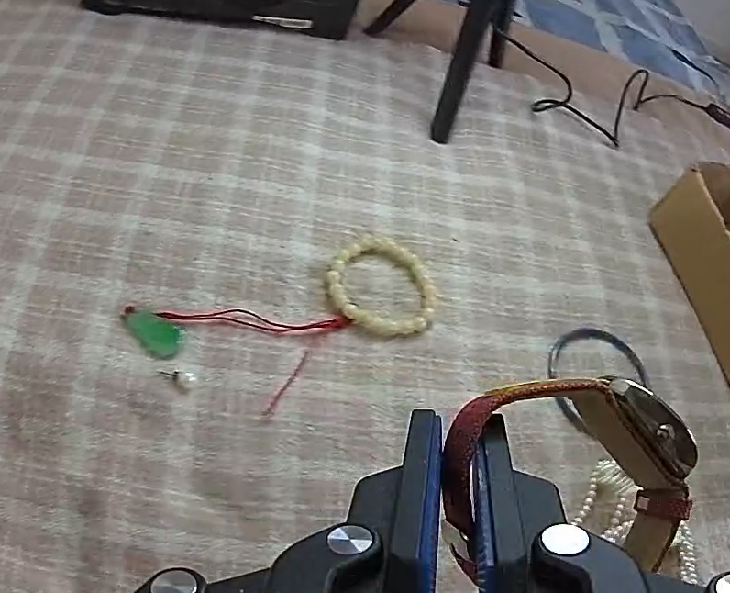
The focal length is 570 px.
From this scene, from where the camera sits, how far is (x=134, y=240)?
28.4cm

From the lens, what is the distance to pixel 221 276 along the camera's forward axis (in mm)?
287

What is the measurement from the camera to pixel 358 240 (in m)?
0.32

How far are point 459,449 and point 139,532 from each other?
0.571 feet

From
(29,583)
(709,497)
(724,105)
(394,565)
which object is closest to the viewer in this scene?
(394,565)

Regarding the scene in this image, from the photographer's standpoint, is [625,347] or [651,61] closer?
[625,347]

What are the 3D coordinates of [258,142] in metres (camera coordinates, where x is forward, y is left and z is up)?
(0.343, 0.069, 0.095)

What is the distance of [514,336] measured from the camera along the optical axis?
314 millimetres

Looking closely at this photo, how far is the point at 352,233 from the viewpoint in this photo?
1.065 ft

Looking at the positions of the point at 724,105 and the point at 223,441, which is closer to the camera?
the point at 223,441

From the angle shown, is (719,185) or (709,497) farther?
(719,185)

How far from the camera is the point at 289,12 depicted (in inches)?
15.80

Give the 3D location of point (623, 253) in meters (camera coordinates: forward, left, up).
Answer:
(0.378, -0.185, 0.031)

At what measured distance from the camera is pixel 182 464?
233 mm

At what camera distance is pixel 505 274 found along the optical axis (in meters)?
0.34

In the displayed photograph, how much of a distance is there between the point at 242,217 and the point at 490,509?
0.835ft

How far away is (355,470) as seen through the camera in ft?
0.82

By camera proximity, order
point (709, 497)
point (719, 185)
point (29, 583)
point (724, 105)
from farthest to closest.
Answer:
point (724, 105), point (719, 185), point (709, 497), point (29, 583)

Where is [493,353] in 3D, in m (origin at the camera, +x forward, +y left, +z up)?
(0.304, -0.070, -0.032)

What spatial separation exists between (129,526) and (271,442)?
3.01 inches

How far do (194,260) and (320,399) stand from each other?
0.322 feet

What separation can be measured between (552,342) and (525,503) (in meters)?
0.25
